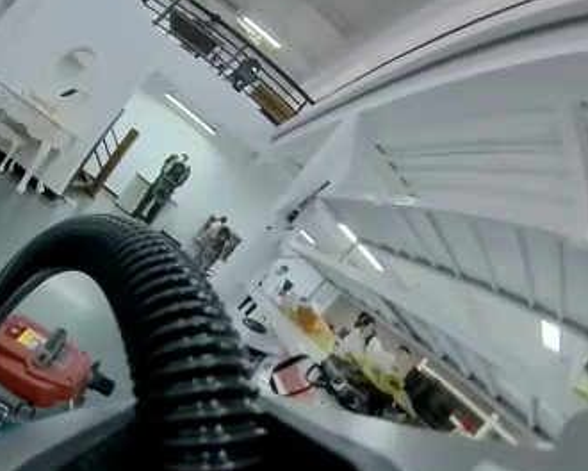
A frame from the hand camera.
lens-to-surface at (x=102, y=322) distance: 1.3 meters
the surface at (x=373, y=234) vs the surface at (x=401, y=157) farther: the surface at (x=401, y=157)
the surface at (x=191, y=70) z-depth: 4.0 meters
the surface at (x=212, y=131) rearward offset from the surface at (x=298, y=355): 4.0 meters
